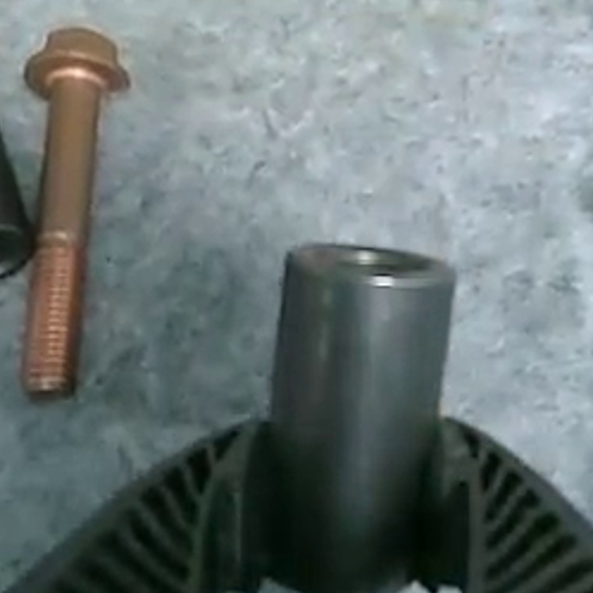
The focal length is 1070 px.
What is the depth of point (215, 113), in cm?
22.4
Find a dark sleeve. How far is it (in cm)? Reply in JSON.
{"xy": [360, 353], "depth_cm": 11.8}
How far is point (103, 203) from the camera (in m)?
0.216
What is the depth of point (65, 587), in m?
0.092
